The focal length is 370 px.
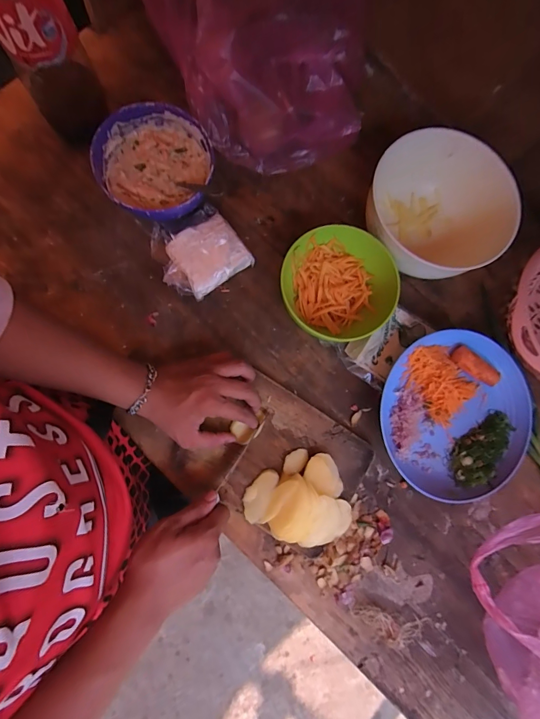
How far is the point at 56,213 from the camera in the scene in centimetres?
52.6

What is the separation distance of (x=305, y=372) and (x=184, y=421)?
0.601ft

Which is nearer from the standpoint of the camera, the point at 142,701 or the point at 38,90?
the point at 38,90

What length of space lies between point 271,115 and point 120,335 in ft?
1.130

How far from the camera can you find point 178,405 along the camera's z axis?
1.410ft

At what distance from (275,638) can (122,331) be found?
1.154 metres

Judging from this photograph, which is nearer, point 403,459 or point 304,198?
point 403,459

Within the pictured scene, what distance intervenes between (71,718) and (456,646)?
44.5 centimetres

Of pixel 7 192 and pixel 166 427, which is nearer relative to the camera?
pixel 166 427

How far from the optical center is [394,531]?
49.8cm

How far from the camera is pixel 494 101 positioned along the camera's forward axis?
0.519 m

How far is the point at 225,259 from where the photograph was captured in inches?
19.85

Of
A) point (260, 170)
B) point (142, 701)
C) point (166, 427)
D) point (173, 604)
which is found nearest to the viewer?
point (173, 604)

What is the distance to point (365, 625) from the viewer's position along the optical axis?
0.469m

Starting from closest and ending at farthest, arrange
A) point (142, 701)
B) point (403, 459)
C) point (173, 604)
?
point (173, 604) → point (403, 459) → point (142, 701)

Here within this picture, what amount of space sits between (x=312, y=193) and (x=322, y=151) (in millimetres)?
57

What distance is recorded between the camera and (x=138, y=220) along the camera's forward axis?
53.0cm

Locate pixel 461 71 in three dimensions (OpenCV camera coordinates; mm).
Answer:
(272, -409, 528)

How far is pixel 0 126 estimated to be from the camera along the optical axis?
1.727 ft

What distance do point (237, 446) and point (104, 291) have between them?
283 mm

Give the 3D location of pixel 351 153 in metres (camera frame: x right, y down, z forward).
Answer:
(0.122, -0.309, 0.557)

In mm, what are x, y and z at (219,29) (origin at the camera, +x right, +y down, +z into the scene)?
(-56, -368, 414)

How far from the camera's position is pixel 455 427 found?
0.513 metres
